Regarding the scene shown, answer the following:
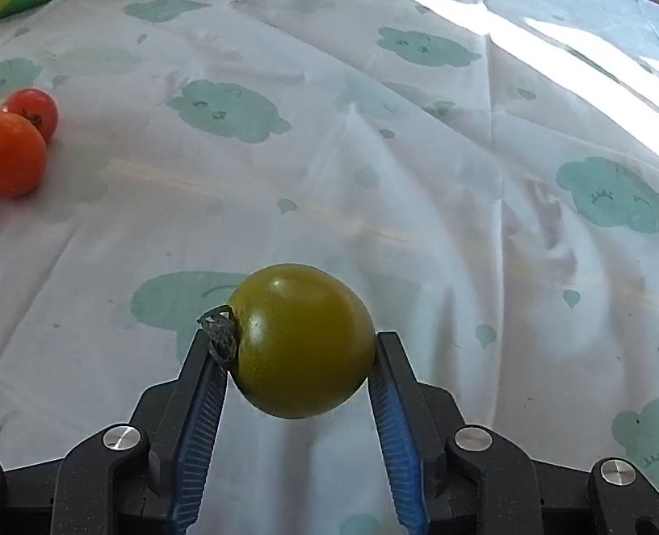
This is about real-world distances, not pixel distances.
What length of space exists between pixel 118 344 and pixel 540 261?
0.159 m

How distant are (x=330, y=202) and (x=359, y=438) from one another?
9.6 centimetres

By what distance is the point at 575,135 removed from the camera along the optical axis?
9.36 inches

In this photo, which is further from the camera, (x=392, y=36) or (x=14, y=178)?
(x=392, y=36)

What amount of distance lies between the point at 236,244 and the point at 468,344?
9.1 cm

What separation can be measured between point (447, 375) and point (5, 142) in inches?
7.57

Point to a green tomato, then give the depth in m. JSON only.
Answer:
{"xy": [301, 340], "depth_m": 0.106}

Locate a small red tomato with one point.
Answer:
(32, 110)

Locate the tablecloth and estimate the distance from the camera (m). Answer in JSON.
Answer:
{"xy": [455, 169], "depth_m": 0.213}

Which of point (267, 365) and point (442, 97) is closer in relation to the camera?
point (267, 365)

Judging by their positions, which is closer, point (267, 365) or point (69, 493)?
point (69, 493)

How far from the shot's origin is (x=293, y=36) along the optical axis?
0.284m

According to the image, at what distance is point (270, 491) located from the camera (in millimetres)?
131

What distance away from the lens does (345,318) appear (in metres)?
0.110

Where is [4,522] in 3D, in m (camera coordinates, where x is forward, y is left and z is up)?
(0.062, 0.053, -0.045)

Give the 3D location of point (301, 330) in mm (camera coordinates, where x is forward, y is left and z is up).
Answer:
(106, 6, -14)

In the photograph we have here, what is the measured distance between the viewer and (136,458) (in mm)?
76

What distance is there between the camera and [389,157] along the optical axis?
0.216 meters

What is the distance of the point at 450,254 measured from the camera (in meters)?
0.184

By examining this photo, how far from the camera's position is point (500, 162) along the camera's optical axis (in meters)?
0.217
